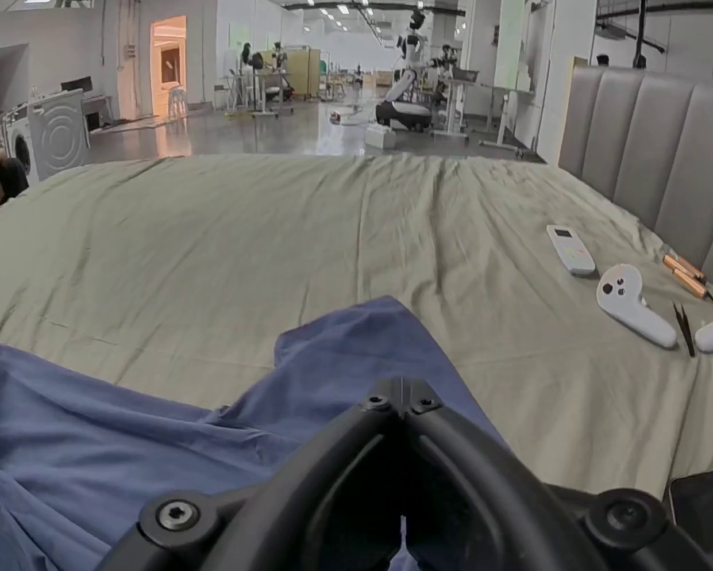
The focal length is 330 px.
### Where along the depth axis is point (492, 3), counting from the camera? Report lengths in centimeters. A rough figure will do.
361 centimeters.

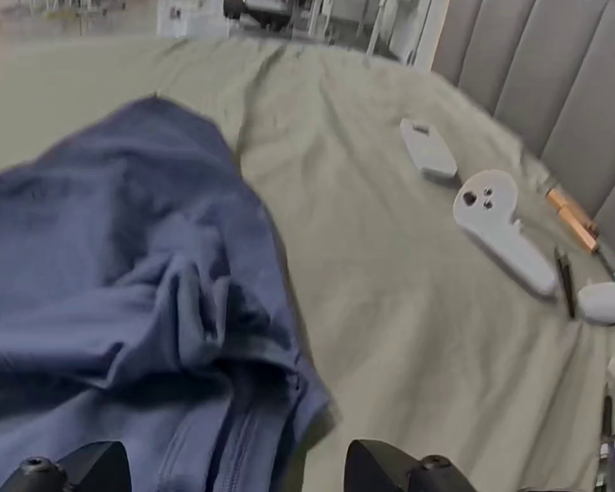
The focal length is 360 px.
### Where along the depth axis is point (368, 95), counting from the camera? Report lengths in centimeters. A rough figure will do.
52 centimeters.

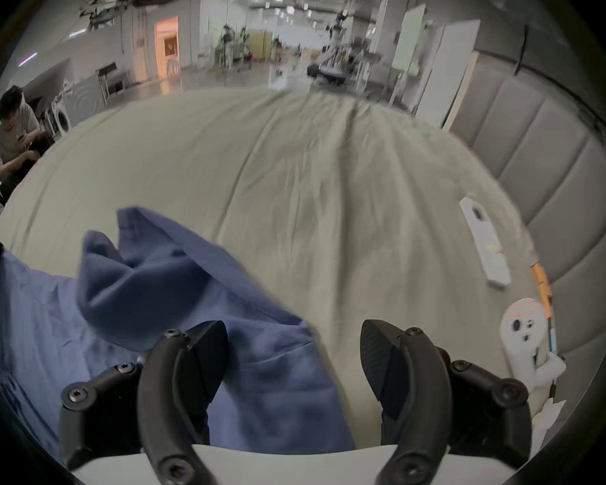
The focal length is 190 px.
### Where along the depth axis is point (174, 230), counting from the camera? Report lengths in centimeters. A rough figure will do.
13 centimeters.

